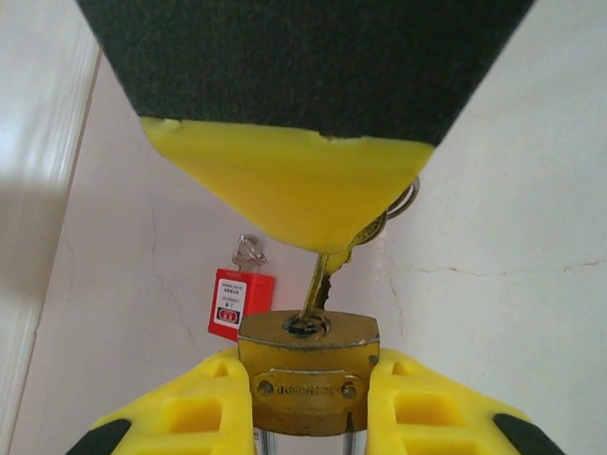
Checking: how far is pixel (547, 334) from my camera right now? -> 6.6 inches or so.
Compared with pixel (542, 199), is pixel (75, 217) farther from the camera? -> Yes
Looking at this photo, what's the depth of pixel (259, 241)? -> Close to 11.1 inches.
What's the distance from my viewpoint to pixel (258, 269)? -> I'd estimate 10.9 inches.
